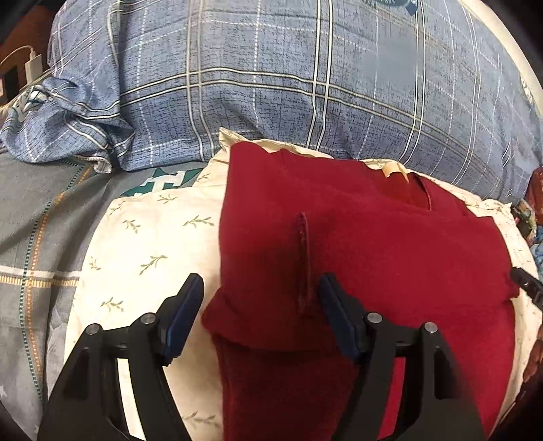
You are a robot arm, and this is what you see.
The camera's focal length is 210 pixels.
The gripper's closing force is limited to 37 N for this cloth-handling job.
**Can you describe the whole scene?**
A dark red piece of fabric is folded over itself in the middle, on top of a cream cloth with a small sprig-like pattern. Blue plaid fabric lies across the back and a grey patterned fabric is on the left. Black gripper fingers come in from the bottom and the right edge.

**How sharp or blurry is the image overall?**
Fairly clear, slightly soft

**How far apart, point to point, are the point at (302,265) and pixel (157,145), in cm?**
24.6 centimetres

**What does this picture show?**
Dark gripper fingers reach toward a folded dark red cloth lying on other fabrics, with blue plaid cloth behind it.

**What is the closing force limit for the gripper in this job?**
The closing force limit is 37 N.

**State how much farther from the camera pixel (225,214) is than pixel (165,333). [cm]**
8.1 centimetres

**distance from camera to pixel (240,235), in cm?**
13.5 centimetres

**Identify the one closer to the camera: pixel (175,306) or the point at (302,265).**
Pixel (175,306)

